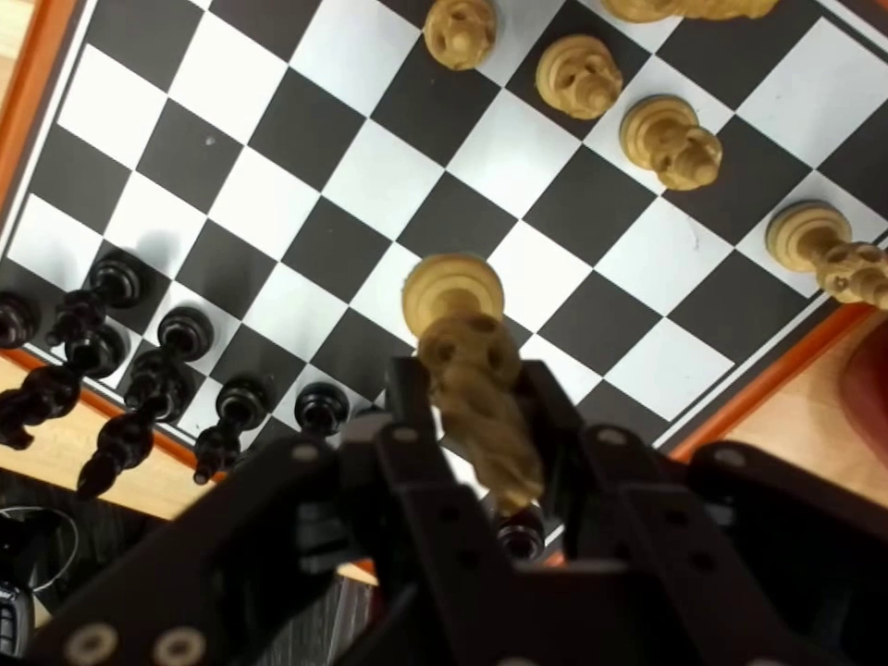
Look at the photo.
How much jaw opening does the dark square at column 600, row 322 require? Around 3.8 centimetres across.
